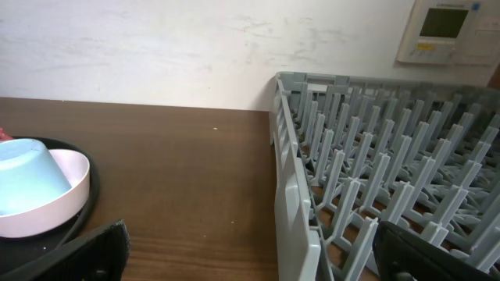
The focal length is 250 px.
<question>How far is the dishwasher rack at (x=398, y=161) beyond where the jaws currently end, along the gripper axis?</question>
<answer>25.3 centimeters</answer>
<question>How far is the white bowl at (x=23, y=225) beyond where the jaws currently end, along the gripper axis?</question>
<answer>12.6 centimeters</answer>
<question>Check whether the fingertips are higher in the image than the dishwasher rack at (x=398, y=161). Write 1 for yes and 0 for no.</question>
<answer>0</answer>
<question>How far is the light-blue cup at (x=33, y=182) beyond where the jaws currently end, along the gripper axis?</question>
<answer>14.9 centimeters</answer>
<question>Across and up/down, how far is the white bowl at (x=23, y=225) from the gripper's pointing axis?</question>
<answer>23.2 centimeters left, 11.7 centimeters down</answer>
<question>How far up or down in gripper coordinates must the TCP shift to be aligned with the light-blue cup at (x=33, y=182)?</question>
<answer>8.0 centimeters down</answer>
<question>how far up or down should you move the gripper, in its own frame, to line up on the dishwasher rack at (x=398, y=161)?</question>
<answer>11.1 centimeters down</answer>
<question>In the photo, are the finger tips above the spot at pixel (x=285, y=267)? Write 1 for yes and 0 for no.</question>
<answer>1</answer>
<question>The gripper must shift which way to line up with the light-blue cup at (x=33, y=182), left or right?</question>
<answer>left</answer>
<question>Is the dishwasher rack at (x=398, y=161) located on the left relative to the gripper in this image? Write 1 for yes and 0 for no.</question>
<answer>0</answer>
